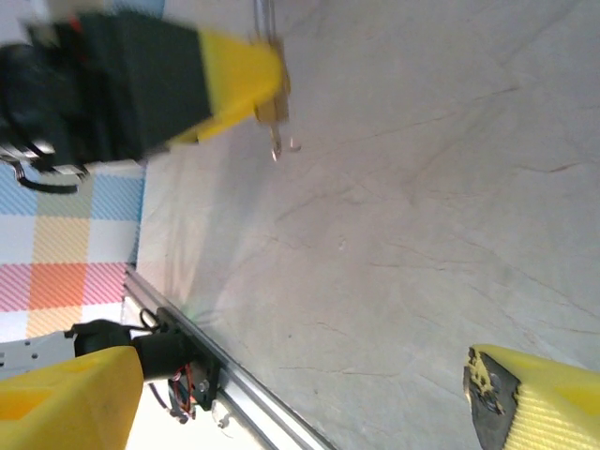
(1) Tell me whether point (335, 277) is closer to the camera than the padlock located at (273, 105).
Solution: No.
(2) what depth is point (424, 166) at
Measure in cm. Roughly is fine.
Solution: 25 cm.
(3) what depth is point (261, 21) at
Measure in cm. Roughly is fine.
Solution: 41 cm.
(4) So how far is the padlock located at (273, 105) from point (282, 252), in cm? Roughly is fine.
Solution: 21 cm.
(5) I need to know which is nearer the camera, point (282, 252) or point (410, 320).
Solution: Point (410, 320).
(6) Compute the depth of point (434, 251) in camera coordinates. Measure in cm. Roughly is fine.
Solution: 24 cm.
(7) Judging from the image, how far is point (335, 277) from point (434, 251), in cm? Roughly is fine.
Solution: 9 cm.
